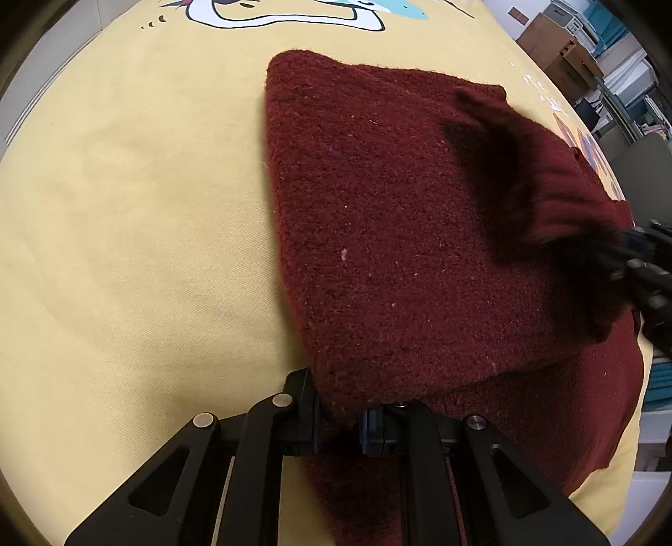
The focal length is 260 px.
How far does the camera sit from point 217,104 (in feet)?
0.381

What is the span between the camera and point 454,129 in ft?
0.401

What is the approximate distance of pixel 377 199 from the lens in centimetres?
11.0

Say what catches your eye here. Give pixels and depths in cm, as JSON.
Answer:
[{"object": "dark red knitted sweater", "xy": [399, 234], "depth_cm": 10.9}, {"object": "yellow bedsheet", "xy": [125, 219], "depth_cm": 9.3}]

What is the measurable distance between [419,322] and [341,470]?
7.1cm

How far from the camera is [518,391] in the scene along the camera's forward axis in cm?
10.2

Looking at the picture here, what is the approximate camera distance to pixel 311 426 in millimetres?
69

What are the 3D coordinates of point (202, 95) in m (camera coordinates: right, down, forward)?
(-0.087, -0.121, 0.116)

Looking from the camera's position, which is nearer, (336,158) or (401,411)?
(401,411)

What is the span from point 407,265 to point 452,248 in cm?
2.6

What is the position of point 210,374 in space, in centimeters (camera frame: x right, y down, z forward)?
(-5.2, 3.7, 9.0)

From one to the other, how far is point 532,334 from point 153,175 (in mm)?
216

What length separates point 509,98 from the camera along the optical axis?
0.201 meters

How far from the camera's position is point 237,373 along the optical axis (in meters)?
0.093

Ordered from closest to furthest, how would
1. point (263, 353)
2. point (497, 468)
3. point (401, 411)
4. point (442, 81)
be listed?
1. point (497, 468)
2. point (401, 411)
3. point (263, 353)
4. point (442, 81)

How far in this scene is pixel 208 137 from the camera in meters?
0.111

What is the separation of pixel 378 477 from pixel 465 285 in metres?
0.094

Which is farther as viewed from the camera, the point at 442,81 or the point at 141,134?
the point at 442,81
